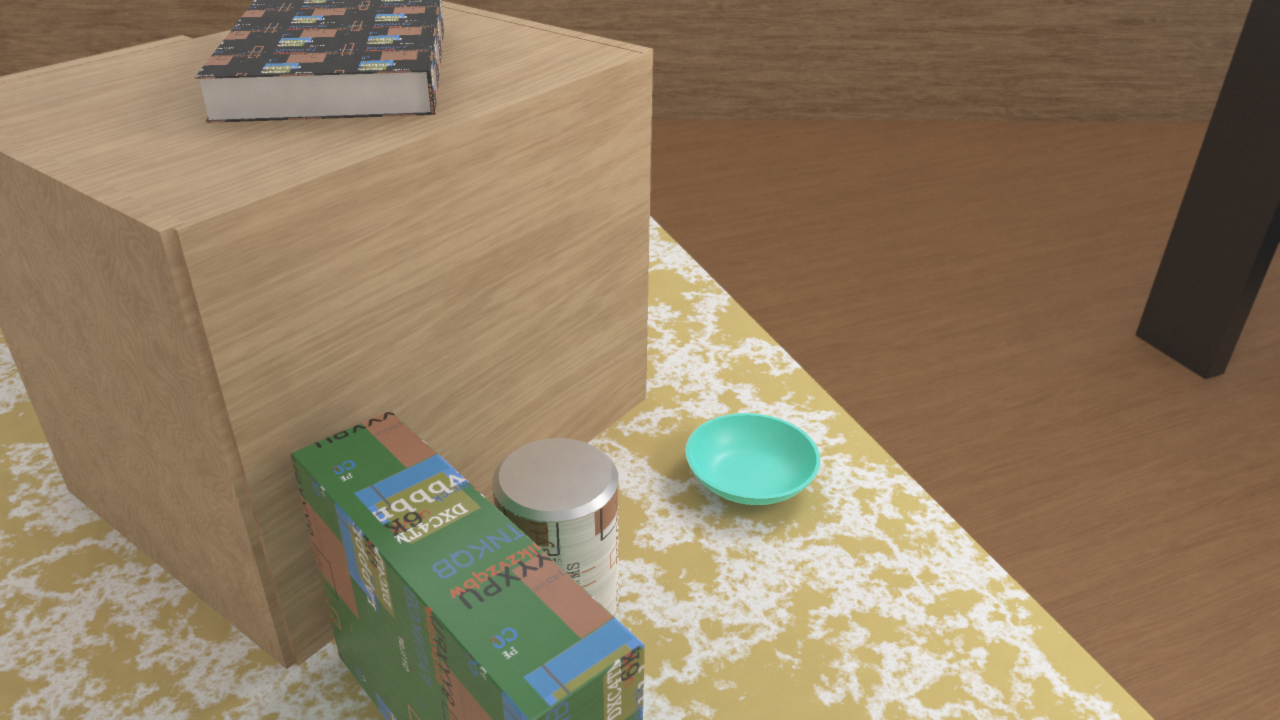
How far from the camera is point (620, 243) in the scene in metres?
0.70

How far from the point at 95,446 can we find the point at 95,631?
0.12 metres

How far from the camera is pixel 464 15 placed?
0.73 meters

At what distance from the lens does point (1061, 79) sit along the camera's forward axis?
359.5cm

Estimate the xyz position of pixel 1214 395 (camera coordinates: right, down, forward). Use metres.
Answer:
(1.303, 0.080, 2.190)

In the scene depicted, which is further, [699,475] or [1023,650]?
[699,475]

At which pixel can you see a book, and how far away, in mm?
[326,61], 545 mm

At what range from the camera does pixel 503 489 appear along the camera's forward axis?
554 millimetres

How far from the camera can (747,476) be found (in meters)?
0.73

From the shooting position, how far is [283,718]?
55.3 centimetres

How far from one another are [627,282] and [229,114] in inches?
11.94

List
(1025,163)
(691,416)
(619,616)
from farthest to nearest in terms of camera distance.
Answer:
1. (1025,163)
2. (691,416)
3. (619,616)

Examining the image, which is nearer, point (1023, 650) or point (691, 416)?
point (1023, 650)

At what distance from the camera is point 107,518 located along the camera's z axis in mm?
678

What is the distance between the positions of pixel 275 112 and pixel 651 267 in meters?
0.52

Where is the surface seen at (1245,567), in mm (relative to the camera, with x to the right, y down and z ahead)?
(1093, 375, 1744)

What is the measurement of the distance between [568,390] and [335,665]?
0.811ft

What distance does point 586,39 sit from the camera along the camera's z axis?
67.8 cm
